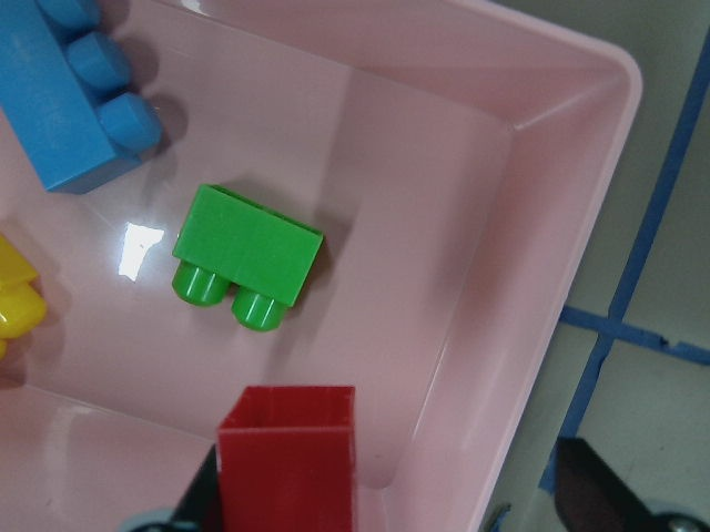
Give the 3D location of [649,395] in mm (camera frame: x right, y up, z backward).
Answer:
(171, -76, -302)

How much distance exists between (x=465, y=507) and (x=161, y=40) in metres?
0.27

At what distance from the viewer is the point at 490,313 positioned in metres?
0.24

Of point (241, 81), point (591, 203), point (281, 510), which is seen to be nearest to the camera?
point (281, 510)

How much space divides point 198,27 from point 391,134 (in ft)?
0.38

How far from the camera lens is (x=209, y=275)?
0.25m

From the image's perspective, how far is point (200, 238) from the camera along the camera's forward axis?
0.25m

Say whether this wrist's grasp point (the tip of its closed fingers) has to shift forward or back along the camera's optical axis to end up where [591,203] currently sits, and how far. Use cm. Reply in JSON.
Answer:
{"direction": "forward", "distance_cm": 2.3}

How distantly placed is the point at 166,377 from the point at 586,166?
9.37 inches

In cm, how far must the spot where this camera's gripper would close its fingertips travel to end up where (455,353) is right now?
12.2

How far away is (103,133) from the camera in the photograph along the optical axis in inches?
9.53

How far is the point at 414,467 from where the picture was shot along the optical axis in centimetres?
27.7

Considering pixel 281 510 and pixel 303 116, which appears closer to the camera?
pixel 281 510

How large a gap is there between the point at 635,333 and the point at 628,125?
0.527 ft

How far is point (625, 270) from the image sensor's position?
29.2 cm

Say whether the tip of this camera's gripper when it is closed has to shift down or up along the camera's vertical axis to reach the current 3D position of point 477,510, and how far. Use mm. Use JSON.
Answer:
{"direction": "down", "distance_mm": 35}

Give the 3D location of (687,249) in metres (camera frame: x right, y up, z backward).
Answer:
(0.187, 0.009, -0.292)

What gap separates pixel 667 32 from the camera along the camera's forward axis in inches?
10.90

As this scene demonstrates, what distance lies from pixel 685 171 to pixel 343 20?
0.679ft

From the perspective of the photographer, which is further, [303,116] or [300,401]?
[303,116]

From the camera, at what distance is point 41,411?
0.27 m

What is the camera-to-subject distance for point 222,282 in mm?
256

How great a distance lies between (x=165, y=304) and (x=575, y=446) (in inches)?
8.77

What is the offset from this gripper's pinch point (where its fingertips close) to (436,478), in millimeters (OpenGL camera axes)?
(25, -42, -82)

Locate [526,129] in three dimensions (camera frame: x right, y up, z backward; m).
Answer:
(0.087, 0.071, -0.265)

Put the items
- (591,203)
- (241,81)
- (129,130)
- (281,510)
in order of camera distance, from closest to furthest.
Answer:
(281,510) < (591,203) < (129,130) < (241,81)

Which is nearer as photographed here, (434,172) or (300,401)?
(300,401)
